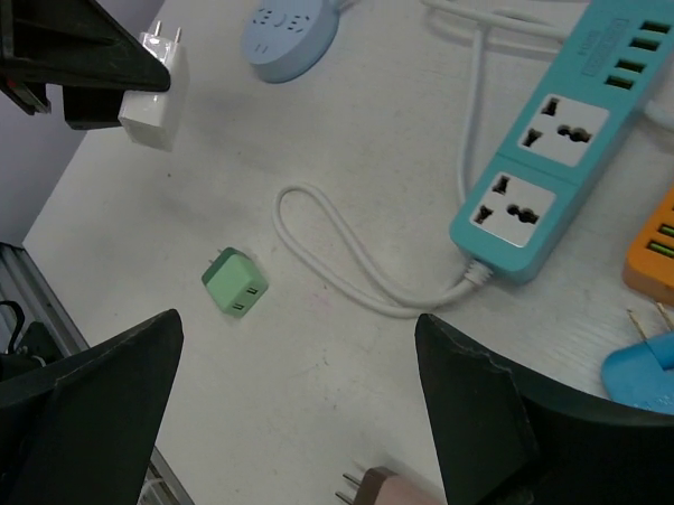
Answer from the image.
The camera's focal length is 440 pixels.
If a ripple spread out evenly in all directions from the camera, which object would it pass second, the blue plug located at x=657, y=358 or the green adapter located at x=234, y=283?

the green adapter

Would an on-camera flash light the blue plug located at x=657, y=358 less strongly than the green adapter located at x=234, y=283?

no

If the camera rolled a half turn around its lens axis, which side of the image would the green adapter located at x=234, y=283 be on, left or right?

right

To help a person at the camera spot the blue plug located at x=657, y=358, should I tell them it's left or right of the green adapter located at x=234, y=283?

right

